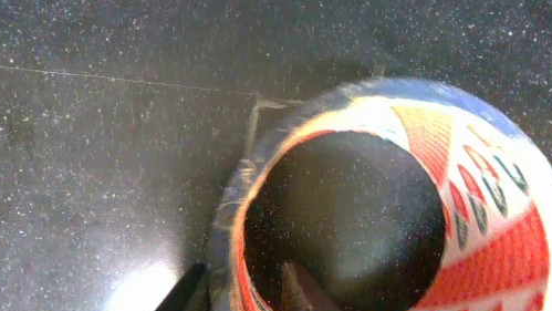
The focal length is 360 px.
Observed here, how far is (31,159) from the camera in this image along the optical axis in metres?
0.135

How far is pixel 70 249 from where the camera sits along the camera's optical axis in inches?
5.23

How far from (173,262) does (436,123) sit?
10.1cm

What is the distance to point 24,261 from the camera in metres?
0.131

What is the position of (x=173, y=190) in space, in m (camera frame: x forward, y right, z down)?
(0.137, -0.040, 0.014)

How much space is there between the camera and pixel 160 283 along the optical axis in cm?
13.3

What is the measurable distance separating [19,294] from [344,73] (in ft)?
0.500

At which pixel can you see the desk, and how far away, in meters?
[39, 155], 0.136 meters

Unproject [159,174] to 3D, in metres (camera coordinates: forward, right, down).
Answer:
(0.138, -0.045, 0.007)

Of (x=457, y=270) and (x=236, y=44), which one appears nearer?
(x=457, y=270)

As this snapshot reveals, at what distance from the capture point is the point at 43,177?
0.135 meters

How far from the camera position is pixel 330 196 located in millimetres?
135

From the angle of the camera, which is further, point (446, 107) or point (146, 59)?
point (146, 59)

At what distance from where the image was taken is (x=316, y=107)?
3.30 inches

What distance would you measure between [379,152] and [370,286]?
0.157 ft

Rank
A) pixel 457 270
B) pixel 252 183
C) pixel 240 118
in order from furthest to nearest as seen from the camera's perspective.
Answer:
1. pixel 240 118
2. pixel 457 270
3. pixel 252 183

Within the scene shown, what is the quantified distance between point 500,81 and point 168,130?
0.130 meters

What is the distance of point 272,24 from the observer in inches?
5.74
